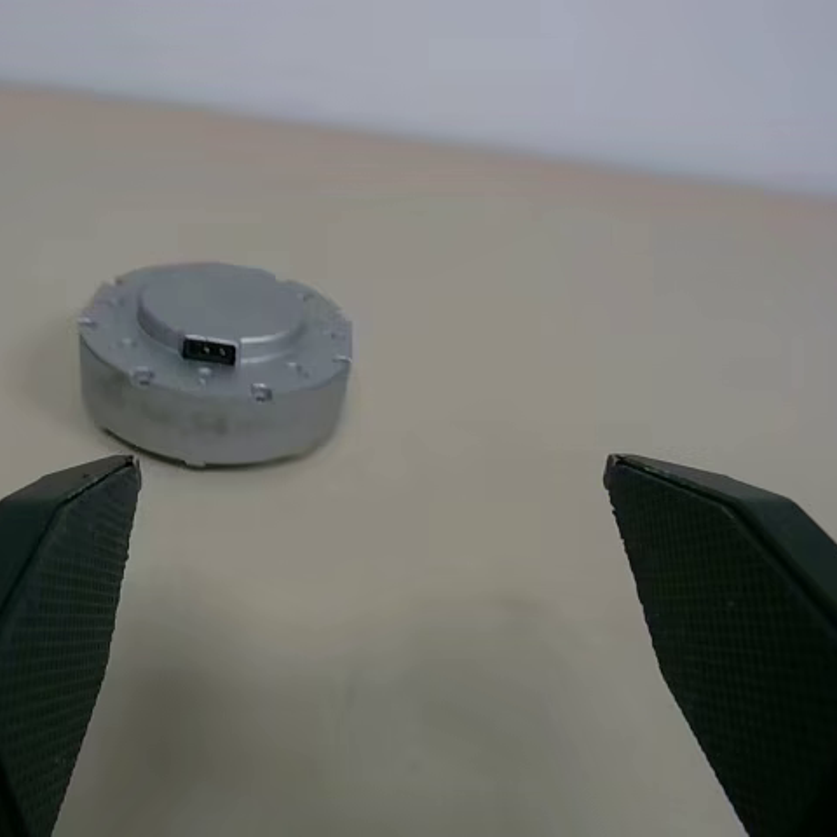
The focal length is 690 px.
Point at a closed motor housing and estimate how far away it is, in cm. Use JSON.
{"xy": [215, 363], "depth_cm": 19.2}
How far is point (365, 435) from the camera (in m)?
0.224
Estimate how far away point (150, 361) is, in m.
0.189
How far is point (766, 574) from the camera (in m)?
0.068
